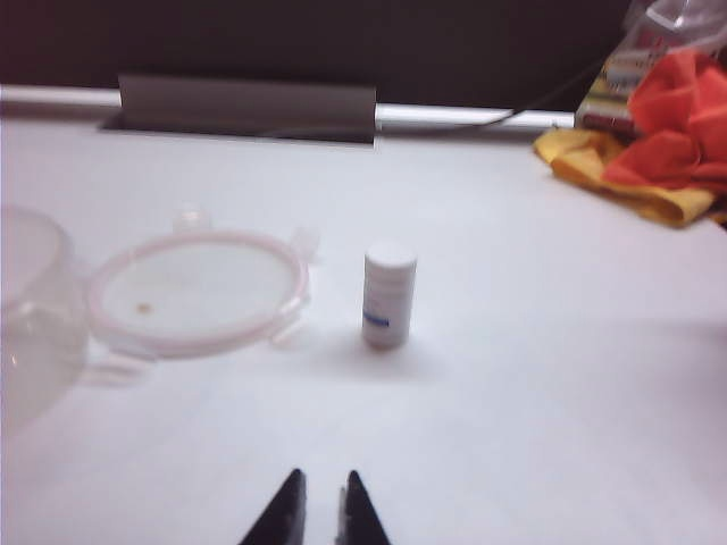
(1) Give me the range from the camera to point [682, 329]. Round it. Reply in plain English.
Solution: Point [682, 329] lies at roughly 36 centimetres from the camera.
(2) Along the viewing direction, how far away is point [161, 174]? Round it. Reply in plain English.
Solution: The distance between the camera and point [161, 174] comes out to 57 centimetres.
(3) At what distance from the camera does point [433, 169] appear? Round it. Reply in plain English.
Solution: The depth of point [433, 169] is 61 centimetres.
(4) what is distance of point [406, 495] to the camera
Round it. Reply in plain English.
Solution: The range from the camera to point [406, 495] is 24 centimetres.
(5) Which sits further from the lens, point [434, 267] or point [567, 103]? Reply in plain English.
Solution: Between point [567, 103] and point [434, 267], the object deeper in the scene is point [567, 103].
